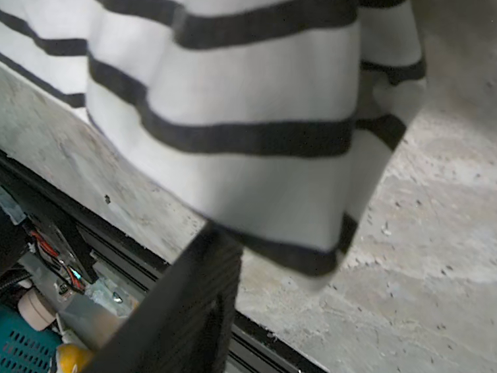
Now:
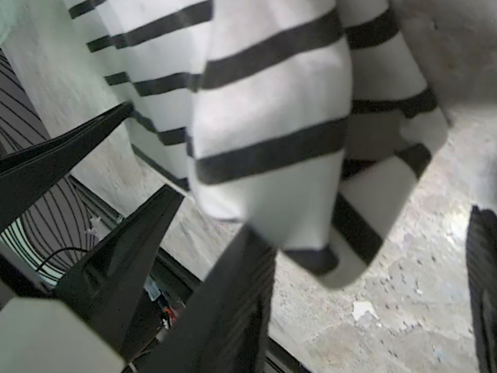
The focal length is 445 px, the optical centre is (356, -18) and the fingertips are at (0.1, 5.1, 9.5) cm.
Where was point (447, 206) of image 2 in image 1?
[459, 151]
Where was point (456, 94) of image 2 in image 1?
out of view
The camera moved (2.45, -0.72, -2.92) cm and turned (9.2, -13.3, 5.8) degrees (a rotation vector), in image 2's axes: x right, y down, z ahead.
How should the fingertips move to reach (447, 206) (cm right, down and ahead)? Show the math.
Same point in image 1: (459, 151)
Lens distortion: small
With the camera's turn undone = (459, 151) rotated by (-9.2, 13.3, -5.8) degrees = (615, 241)
Parallax in x = 615 - 447 = 168 px
Pixels from centre = 615 - 356 = 259 px
Depth = (focal length * move right - pixels from centre * move ahead) / parallax = (445 * 2.45 - 259 * (-2.92)) / 168 = (1090.25 - (-756.28)) / 168 = 1846.53 / 168 = 11.0 cm
Right of the camera ~ 2.2 cm
Down from the camera ~ 5.2 cm
From the fingertips = (right, down, depth) - fingertips = (2.2, 5.2, 11.0) - (0.1, 5.1, 9.5) = (2.1, 0.1, 1.5) cm
Between the fingers? maybe
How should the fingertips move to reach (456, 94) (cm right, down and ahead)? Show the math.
Same point in image 1: out of view, so can't triangulate
Estimated depth ~ 9.4 cm
Right of the camera ~ 2.1 cm
Down from the camera ~ 2.2 cm
From the fingertips = (right, down, depth) - fingertips = (2.1, 2.2, 9.4) - (0.1, 5.1, 9.5) = (2.0, -2.9, -0.1) cm
Between the fingers? no
